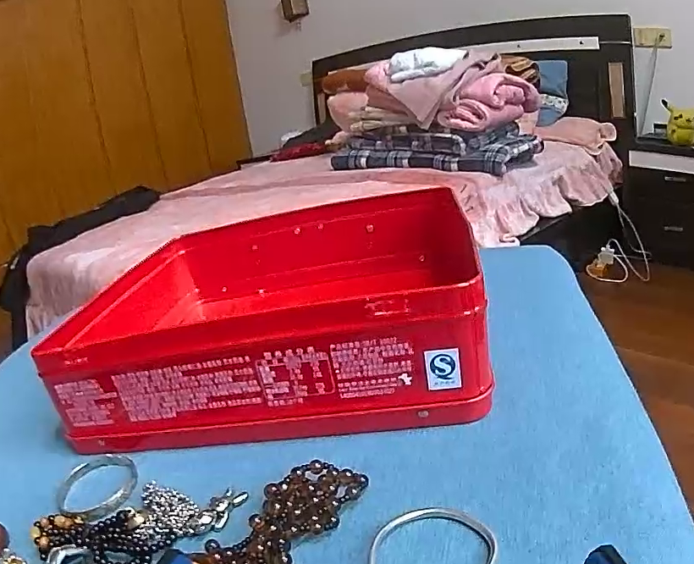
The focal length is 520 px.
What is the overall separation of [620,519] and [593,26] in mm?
2405

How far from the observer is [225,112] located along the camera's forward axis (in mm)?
3745

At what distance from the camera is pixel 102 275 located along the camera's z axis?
1018 mm

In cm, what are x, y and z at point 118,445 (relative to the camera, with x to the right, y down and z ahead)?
(-12.9, 8.4, 25.9)

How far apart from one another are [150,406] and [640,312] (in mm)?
1526

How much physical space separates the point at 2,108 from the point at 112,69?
0.780 metres

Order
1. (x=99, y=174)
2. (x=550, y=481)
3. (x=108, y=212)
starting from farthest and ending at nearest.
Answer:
(x=99, y=174), (x=108, y=212), (x=550, y=481)

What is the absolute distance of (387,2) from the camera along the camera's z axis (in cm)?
268.4

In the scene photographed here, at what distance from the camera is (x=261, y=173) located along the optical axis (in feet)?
7.162

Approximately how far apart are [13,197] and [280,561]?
3322 millimetres

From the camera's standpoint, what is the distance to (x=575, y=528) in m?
0.157

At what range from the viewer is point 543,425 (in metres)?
0.218

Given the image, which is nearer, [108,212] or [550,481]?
[550,481]

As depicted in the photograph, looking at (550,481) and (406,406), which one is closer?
(550,481)

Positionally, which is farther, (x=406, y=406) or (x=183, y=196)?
(x=183, y=196)

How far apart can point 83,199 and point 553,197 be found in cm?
278.9

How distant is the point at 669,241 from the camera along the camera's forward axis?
5.591 ft

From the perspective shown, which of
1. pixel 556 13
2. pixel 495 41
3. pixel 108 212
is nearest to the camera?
pixel 108 212

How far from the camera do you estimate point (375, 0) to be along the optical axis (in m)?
2.732

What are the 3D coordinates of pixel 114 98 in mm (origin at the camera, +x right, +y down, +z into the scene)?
(-1538, -1304, 3112)

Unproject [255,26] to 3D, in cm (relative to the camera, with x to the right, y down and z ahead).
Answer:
(-68.2, -190.5, 346.1)

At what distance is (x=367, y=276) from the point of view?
17.46 inches

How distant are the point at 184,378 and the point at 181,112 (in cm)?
367.9
